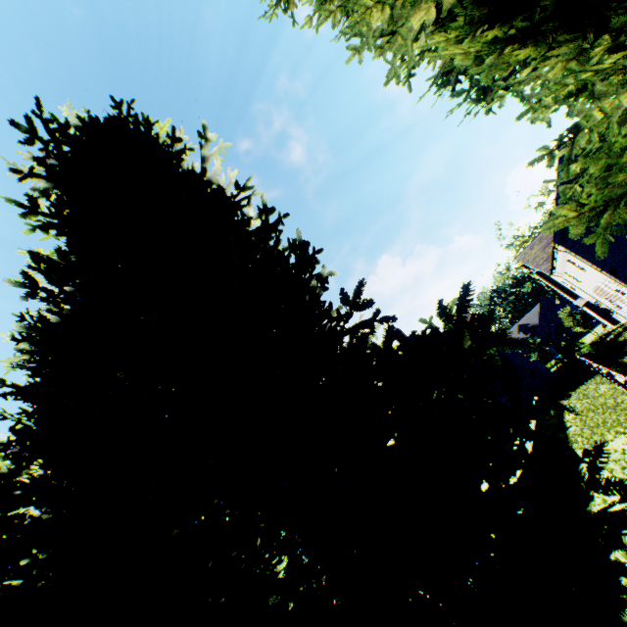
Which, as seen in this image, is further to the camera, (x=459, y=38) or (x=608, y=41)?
(x=459, y=38)

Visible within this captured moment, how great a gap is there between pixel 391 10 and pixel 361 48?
0.72 meters

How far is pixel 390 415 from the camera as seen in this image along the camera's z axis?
270 cm

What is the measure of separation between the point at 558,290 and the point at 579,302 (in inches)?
85.0

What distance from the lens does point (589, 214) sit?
3.46 m

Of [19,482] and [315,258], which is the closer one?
[315,258]

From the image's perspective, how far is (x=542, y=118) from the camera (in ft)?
12.2

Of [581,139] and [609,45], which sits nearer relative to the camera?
[609,45]

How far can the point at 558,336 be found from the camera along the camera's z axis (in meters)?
71.0

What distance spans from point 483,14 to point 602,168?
2360mm

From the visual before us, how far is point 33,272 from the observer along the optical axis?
4.43 meters

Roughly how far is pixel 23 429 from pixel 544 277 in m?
42.1

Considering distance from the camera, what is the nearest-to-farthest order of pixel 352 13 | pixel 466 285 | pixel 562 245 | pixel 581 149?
pixel 466 285 → pixel 581 149 → pixel 352 13 → pixel 562 245

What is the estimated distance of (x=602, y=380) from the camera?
14.9 m

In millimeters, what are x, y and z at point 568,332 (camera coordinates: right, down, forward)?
(56984, 4266, 70000)

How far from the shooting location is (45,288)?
3.80 metres

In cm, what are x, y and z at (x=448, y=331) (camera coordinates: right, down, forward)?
(113, 15, 263)

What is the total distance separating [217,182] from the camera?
638 cm

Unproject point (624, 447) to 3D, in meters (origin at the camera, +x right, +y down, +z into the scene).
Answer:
(7.41, 3.19, 7.47)

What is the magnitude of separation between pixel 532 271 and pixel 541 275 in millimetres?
1226

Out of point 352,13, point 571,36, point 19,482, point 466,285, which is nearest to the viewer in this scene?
point 466,285

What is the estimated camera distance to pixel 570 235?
3.56 meters

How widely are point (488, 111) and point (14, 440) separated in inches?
420
